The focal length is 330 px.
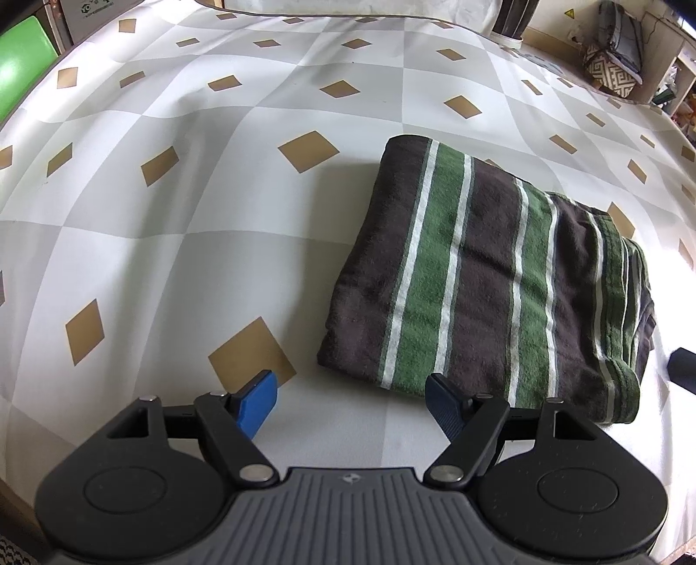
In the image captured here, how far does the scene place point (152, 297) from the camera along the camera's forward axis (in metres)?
0.211

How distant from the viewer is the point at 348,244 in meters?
0.224

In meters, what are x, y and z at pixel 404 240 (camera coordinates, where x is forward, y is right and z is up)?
(0.201, 0.034, 0.039)

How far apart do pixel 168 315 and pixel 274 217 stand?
0.106m

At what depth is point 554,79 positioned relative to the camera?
20.84 inches

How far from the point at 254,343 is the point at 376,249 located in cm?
9.5

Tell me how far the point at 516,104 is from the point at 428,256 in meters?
0.409

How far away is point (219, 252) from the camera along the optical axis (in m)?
0.220

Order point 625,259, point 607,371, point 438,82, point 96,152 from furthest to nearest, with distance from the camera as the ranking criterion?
point 438,82 → point 96,152 → point 625,259 → point 607,371

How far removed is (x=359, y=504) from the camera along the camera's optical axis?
0.052 metres

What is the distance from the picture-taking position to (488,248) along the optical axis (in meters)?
0.207

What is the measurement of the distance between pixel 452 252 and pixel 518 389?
0.098 m

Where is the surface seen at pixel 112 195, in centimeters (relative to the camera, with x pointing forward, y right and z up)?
(25.6, -24.7, 11.0)

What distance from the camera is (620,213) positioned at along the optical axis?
26.6cm

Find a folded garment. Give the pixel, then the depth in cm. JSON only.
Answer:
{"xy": [488, 278], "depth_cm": 20.3}

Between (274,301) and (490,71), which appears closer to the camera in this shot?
(274,301)

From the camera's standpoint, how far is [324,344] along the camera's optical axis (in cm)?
18.3

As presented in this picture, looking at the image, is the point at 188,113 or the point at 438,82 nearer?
the point at 188,113
